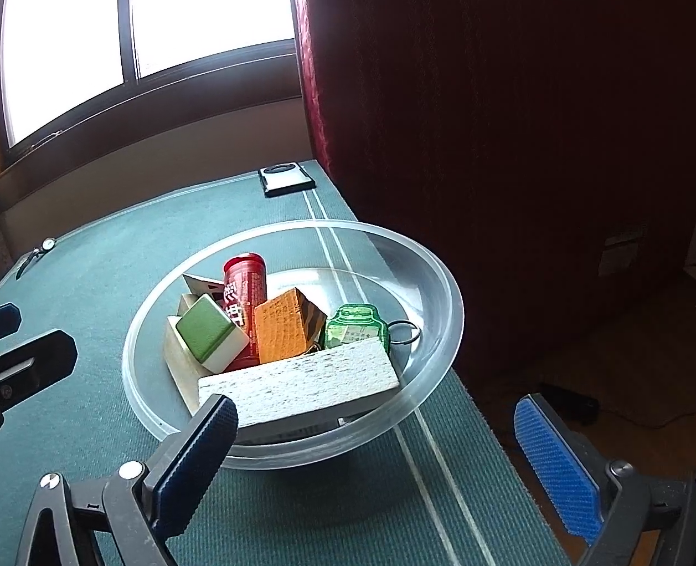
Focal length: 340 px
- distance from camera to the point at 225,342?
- 16.8 centimetres or so.
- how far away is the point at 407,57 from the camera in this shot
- Estimated at 48.1 centimetres.
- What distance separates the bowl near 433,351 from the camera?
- Looks like 16.9 centimetres.
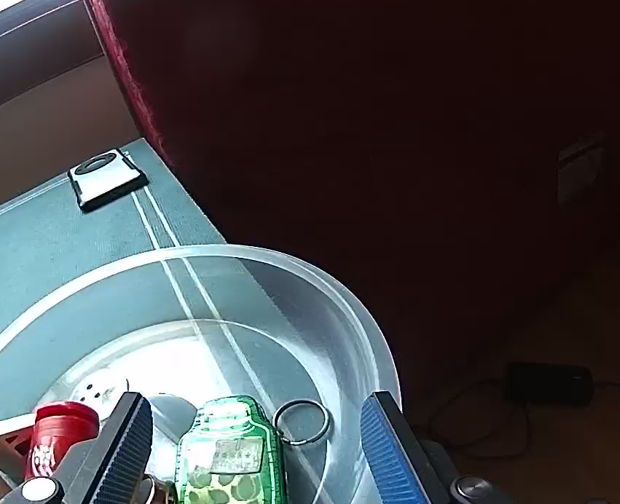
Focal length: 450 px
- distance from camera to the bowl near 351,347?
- 18.4 centimetres or so.
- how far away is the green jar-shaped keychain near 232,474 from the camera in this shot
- Estimated at 14.9 centimetres.
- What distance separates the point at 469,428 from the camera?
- Looks like 83.9 centimetres.
